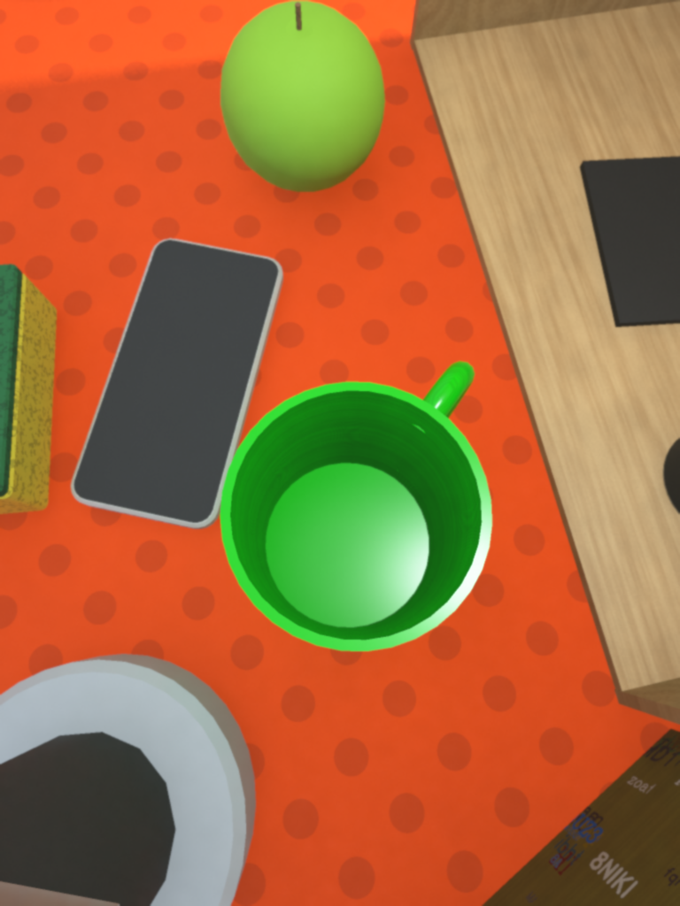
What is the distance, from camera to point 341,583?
0.250 metres

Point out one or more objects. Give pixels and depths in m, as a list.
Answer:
- phone [180,385]: 0.270 m

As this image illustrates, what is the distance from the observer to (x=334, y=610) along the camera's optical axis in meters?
0.247

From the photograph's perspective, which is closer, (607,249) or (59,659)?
(59,659)

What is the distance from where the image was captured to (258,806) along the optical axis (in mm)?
230

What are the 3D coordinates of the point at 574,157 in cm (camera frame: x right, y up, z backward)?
(13.1, 16.5, -31.2)

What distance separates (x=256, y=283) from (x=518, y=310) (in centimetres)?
13.5

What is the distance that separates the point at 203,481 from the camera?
257 mm

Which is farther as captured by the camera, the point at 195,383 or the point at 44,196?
the point at 44,196

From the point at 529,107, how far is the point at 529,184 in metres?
0.053

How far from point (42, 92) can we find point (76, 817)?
14.55 inches

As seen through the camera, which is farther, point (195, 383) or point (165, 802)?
point (195, 383)

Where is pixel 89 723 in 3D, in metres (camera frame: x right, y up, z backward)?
(-0.092, -0.100, -0.205)

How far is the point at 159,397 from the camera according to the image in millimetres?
268

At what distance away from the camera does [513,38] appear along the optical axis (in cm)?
33.4

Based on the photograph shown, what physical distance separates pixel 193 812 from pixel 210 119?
13.54 inches

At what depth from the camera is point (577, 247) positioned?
296mm

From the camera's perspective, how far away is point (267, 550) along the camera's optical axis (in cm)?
25.4
